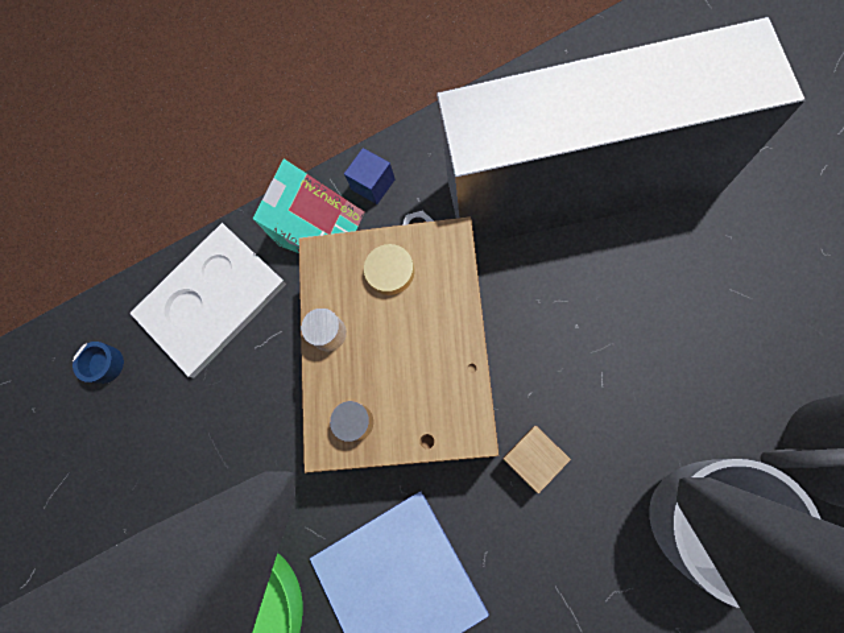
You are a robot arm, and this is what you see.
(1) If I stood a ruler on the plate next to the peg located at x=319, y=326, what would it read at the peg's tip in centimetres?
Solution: 2.2
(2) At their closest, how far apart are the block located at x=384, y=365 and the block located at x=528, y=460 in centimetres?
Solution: 0.5
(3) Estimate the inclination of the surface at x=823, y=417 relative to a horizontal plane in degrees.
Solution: 88
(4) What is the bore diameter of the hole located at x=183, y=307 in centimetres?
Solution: 3.6
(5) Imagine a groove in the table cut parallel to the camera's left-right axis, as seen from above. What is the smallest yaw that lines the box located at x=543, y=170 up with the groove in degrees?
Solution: 10
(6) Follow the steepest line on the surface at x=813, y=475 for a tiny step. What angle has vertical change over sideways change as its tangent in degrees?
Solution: 88
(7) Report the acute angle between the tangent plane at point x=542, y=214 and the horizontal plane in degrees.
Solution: 90
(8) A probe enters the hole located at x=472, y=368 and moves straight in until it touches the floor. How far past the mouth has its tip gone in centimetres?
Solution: 0.4
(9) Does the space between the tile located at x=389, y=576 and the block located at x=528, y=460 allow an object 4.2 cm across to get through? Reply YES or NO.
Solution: YES.
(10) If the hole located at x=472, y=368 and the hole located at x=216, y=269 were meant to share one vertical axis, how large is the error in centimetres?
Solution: 24.9
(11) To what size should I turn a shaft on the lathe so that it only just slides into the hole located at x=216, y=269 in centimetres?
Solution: 2.9
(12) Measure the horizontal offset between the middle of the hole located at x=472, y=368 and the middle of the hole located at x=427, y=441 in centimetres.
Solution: 5.7
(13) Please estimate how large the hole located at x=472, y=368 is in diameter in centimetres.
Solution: 0.7
